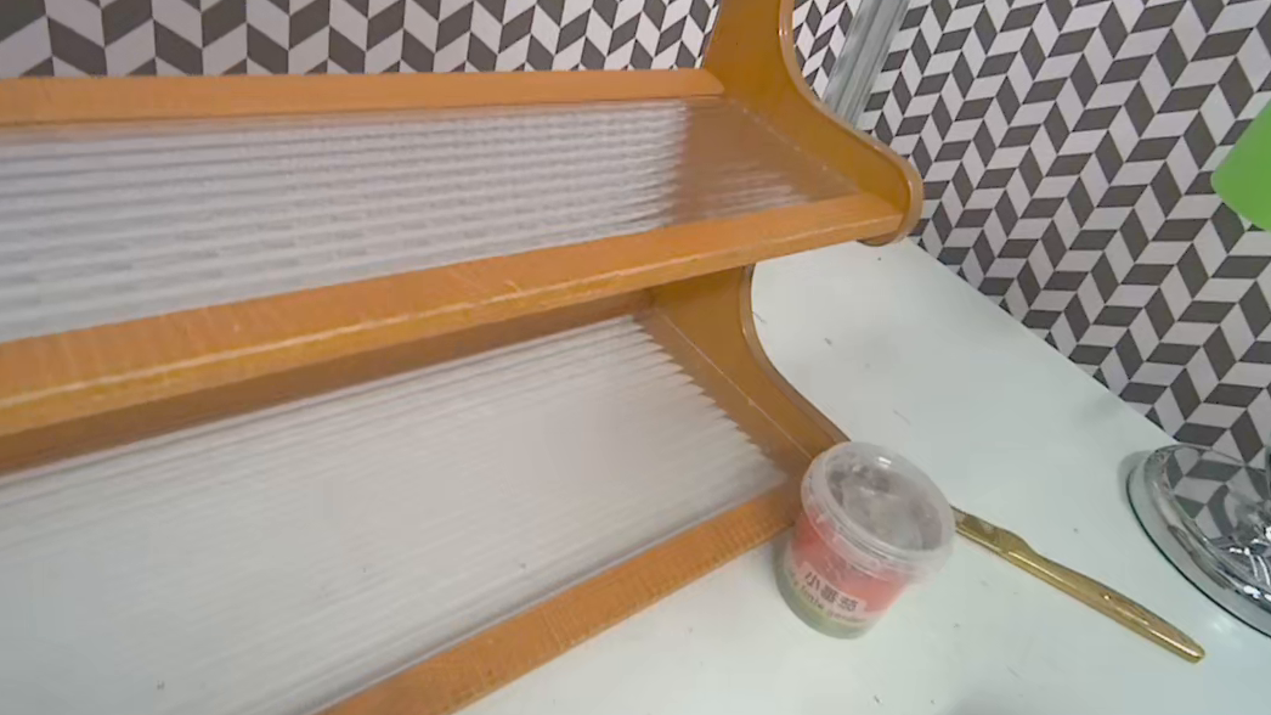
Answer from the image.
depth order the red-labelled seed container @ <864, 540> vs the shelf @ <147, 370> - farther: The red-labelled seed container.
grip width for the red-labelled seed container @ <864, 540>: 8.5 centimeters.
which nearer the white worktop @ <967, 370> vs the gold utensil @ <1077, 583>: The gold utensil.
